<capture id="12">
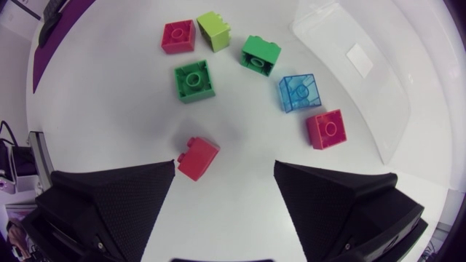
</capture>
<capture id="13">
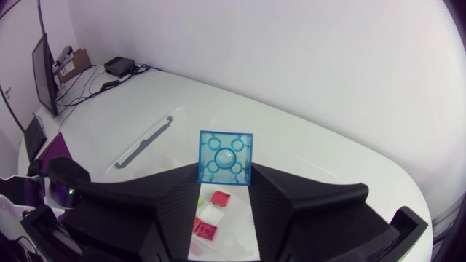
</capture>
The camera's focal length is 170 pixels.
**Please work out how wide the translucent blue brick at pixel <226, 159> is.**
31 millimeters

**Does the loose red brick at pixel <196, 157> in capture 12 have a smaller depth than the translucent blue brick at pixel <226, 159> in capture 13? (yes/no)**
no

